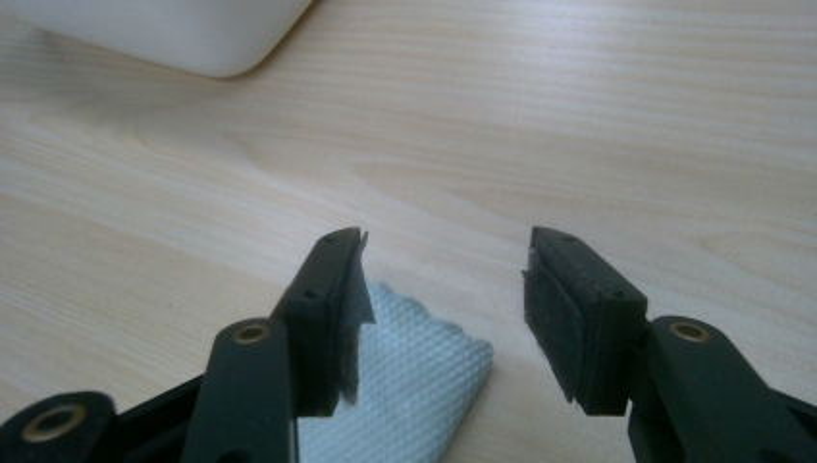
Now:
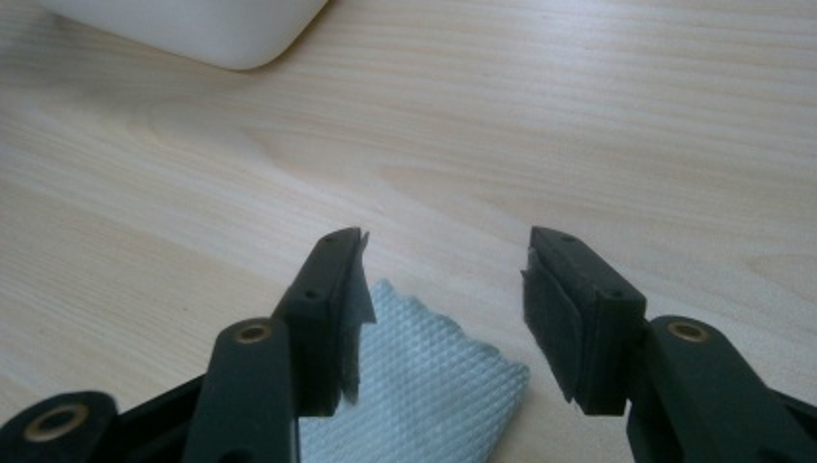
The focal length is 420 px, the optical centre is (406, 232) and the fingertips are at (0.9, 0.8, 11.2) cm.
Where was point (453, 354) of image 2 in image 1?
[420, 333]
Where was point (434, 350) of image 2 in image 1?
[402, 330]
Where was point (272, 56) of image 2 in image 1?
[253, 64]
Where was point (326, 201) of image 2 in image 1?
[304, 199]
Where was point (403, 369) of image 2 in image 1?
[374, 351]
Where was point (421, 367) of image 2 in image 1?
[390, 348]
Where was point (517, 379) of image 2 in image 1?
[480, 355]
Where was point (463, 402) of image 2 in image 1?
[429, 378]
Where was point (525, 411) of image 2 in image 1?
[489, 386]
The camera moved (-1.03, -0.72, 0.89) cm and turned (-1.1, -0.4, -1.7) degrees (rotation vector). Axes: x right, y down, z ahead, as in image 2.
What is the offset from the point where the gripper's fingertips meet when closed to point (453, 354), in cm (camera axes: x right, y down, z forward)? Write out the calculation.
Same point in image 1: (420, 333)
Lens distortion: small
Without the rotation = (420, 333) rotated by (1.1, 0.4, 1.7) degrees = (420, 325)
Shift in x = 420 - 453 = -33 px
Pixels from centre = 420 - 406 = 14 px
Depth = (focal length × move right - pixels from centre × move ahead) / shift = (420 × (-1.03) - 14 × 0.89) / (-33) = (-432.6 - 12.46) / (-33) = -445.06 / (-33) = 13.5 cm
Right of the camera = (x - centre x) × depth / focal length = (453 - 406) × 13.5 / 420 = 1.5 cm
Down from the camera = (y - centre y) × depth / focal length = (354 - 232) × 13.5 / 420 = 3.9 cm
From the fingertips = (right, down, depth) - fingertips = (1.5, 3.9, 13.5) - (0.9, 0.8, 11.2) = (0.6, 3.1, 2.3) cm
Would the fingertips close on that exact spot? no
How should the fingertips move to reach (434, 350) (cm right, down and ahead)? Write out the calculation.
Same point in image 1: (402, 330)
Lens distortion: small
Without the rotation = (402, 330) rotated by (1.1, 0.4, 1.7) degrees = (402, 321)
Shift in x = 402 - 434 = -32 px
Pixels from centre = 402 - 406 = -4 px
Depth = (focal length × move right - pixels from centre × move ahead) / shift = (420 × (-1.03) - (-4) × 0.89) / (-32) = (-432.6 - (-3.56)) / (-32) = -429.04 / (-32) = 13.4 cm
Right of the camera = (x - centre x) × depth / focal length = (434 - 406) × 13.4 / 420 = 0.9 cm
Down from the camera = (y - centre y) × depth / focal length = (350 - 232) × 13.4 / 420 = 3.8 cm
From the fingertips = (right, down, depth) - fingertips = (0.9, 3.8, 13.4) - (0.9, 0.8, 11.2) = (0.0, 3.0, 2.2) cm
Would the fingertips close on that exact spot? no
